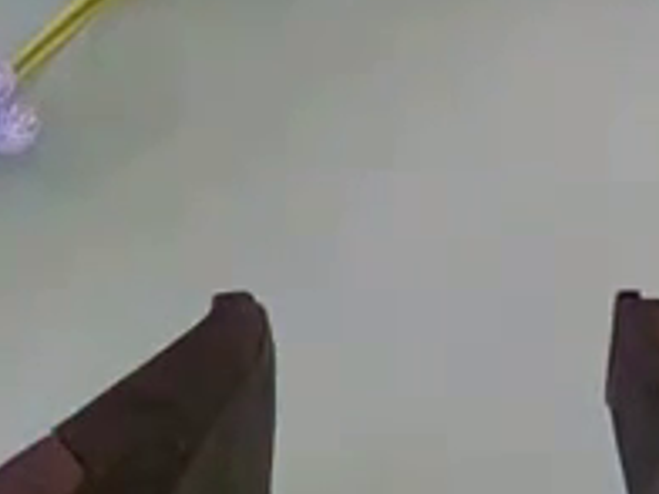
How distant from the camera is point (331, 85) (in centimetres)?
29.7

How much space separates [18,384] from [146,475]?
0.214 meters

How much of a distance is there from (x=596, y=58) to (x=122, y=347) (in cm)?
14.8

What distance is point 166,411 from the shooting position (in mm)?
80

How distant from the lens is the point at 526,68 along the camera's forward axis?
0.297m

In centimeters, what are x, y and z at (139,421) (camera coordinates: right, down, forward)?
(-1.3, 1.2, 7.8)

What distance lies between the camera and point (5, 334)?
278 mm

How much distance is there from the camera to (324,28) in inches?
11.96

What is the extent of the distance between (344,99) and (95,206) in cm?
7.2

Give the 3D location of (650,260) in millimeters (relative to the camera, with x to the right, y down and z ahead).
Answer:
(82, 3, 277)

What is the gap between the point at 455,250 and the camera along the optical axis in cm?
28.0

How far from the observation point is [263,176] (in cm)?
28.9

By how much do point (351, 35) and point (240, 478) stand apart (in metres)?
0.228

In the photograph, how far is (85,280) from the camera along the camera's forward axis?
0.924 ft

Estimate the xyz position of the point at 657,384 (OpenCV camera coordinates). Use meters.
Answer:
(0.028, 0.012, 0.094)

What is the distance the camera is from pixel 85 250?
0.284 metres
